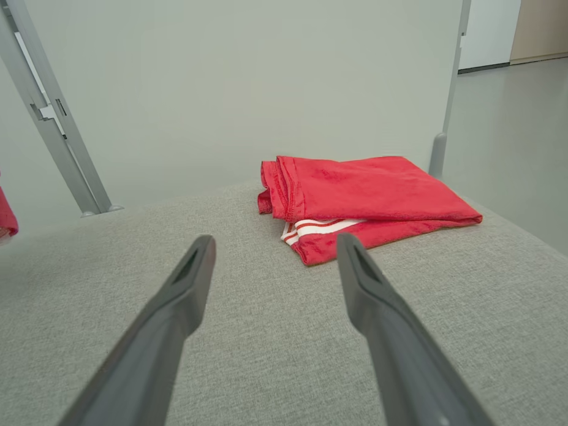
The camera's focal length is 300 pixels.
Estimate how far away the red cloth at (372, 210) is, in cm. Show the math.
Real size ≈ 23.4 cm
Endpoints: (259, 210), (476, 211)
Size in the image = √((476 − 259)² + (211 − 210)²) = 217 px
Depth = focal length × real size ÷ size in the image = 300 × 23.4 ÷ 217 = 32.4 cm
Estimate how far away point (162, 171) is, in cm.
74.8
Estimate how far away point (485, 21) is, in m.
2.700
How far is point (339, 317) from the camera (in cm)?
23.0
